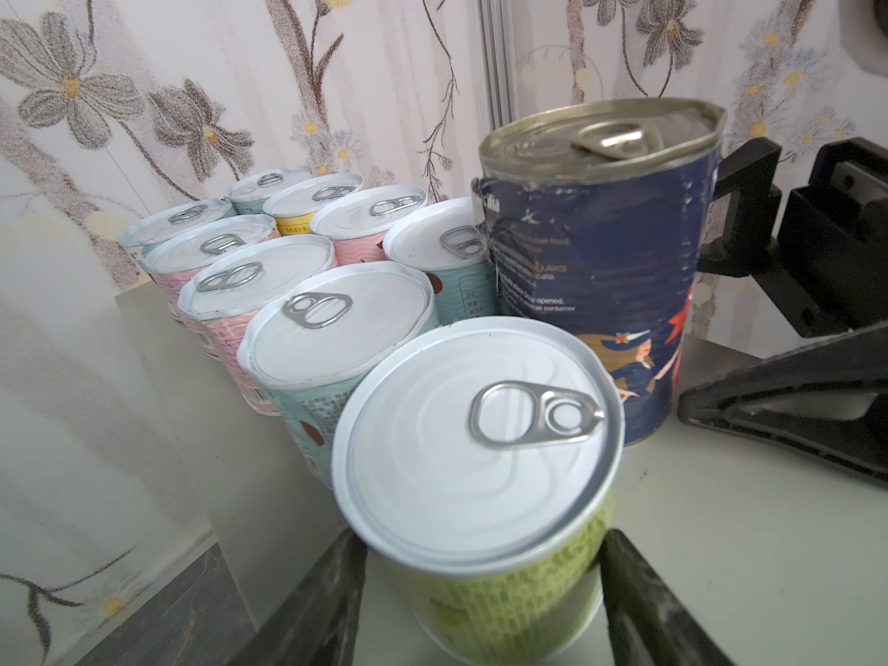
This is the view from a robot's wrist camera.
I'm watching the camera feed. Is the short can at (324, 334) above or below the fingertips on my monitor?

above

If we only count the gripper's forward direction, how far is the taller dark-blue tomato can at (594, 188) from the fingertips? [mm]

32mm

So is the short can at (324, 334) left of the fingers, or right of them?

left

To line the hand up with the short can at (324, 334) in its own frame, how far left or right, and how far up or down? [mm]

58mm to the left and 23mm up

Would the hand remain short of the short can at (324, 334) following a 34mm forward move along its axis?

yes

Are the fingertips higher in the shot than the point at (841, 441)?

no

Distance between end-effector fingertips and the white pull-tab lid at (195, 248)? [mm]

240mm

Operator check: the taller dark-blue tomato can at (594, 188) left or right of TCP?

right

